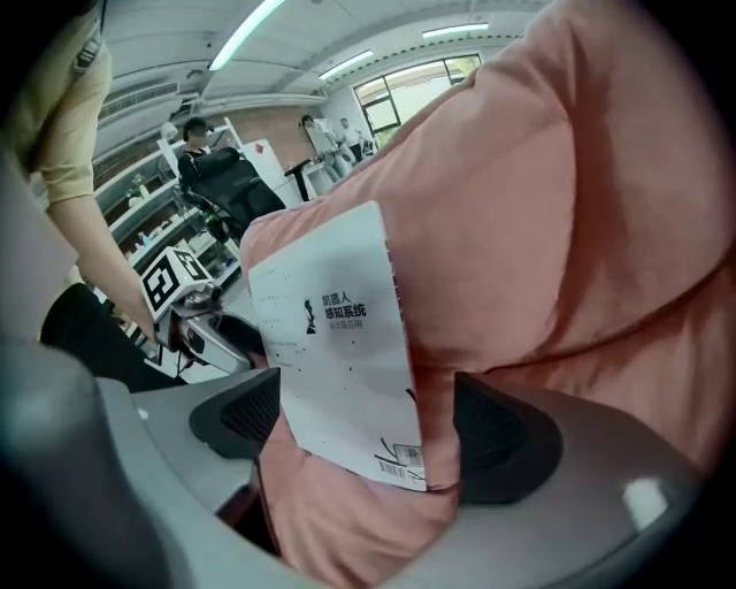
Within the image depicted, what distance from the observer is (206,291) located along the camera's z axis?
18.9 cm

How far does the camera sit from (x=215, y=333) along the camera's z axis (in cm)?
16.3

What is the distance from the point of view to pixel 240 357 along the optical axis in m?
0.167

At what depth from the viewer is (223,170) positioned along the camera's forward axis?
34.84 inches

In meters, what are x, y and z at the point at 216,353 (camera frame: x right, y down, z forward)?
(-0.170, 0.074, 0.157)

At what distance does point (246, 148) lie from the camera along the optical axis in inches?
72.41

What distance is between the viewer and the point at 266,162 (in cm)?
216.4

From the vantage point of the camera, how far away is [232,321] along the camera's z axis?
0.214 meters

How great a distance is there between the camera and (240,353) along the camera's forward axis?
0.170m
